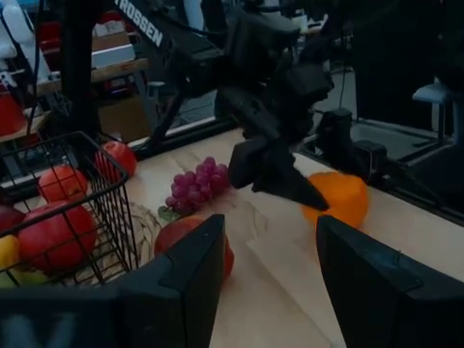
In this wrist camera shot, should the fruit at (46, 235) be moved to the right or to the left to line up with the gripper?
right
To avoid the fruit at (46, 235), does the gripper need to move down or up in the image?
up
